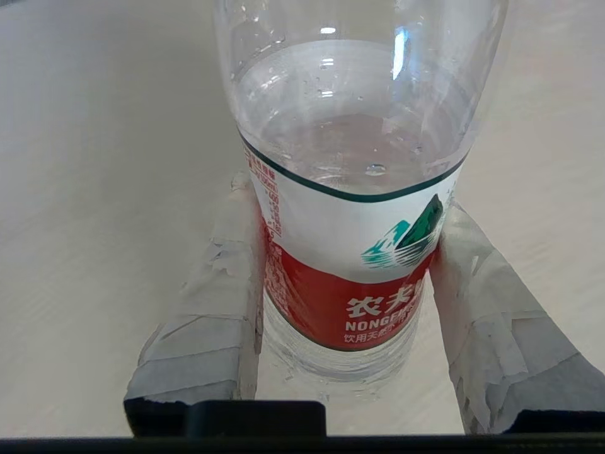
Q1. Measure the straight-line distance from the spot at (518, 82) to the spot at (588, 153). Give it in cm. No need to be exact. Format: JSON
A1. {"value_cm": 9}

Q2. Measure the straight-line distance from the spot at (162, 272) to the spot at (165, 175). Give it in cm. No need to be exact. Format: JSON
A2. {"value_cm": 8}

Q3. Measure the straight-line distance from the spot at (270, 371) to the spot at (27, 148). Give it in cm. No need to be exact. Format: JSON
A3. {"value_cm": 25}

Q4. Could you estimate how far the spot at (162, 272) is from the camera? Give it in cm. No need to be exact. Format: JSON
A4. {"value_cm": 25}

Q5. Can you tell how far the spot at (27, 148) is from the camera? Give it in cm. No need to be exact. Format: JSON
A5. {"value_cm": 31}

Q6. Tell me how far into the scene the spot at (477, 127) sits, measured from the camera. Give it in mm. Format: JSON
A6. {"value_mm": 293}

